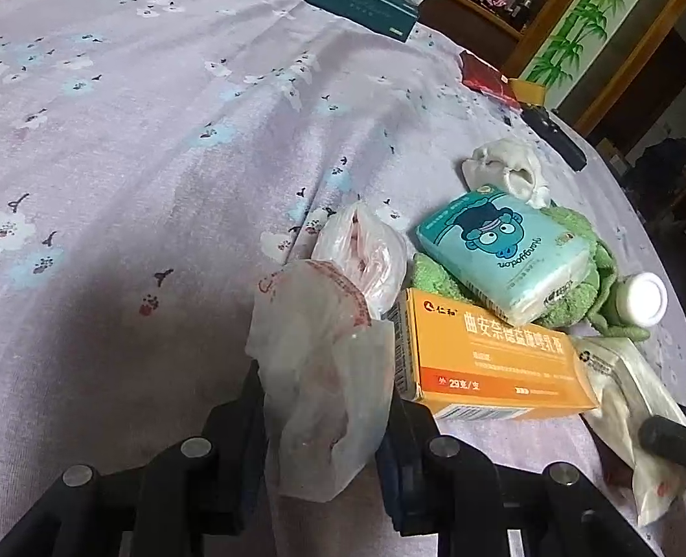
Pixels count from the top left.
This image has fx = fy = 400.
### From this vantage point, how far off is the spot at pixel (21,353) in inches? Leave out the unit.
3.7

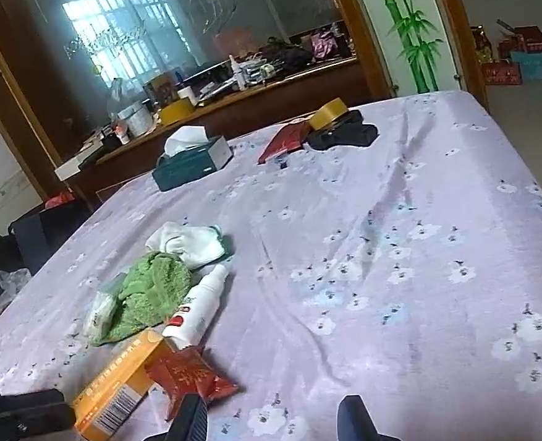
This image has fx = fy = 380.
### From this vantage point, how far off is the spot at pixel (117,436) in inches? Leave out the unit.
9.5

